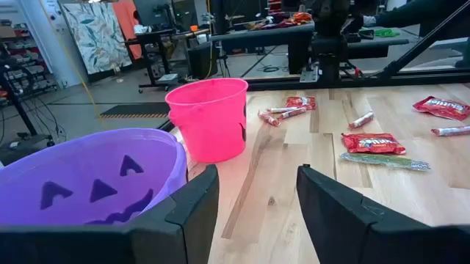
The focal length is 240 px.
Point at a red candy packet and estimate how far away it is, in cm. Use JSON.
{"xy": [376, 143], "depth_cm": 39.1}
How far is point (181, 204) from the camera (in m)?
0.07
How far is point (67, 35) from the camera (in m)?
5.02
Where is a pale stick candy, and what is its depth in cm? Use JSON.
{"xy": [389, 160], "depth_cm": 35.5}
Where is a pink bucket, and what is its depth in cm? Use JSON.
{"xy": [222, 114], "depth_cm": 36.9}
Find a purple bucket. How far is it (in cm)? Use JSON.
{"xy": [92, 180], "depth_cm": 25.4}
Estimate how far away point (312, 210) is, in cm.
8.9
